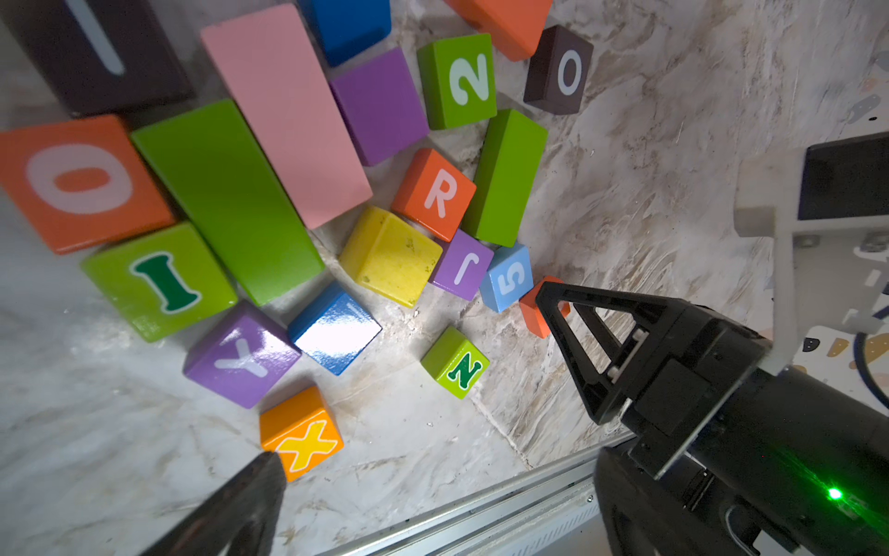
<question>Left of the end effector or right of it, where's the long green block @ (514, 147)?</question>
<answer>right</answer>
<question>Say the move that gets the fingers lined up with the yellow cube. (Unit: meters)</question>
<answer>0.019 meters to the left and 0.043 meters up</answer>
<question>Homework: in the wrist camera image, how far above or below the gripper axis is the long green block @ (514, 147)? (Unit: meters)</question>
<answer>0.077 meters up</answer>
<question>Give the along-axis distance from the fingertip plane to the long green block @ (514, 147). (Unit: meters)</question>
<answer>0.106 meters</answer>
